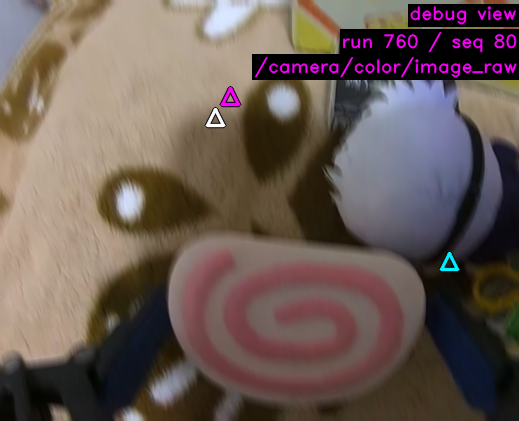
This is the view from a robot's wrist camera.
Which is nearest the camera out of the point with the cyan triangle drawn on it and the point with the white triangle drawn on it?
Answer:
the point with the cyan triangle drawn on it
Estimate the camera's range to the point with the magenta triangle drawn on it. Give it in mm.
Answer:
147 mm
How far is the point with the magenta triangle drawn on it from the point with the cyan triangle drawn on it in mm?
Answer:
130 mm
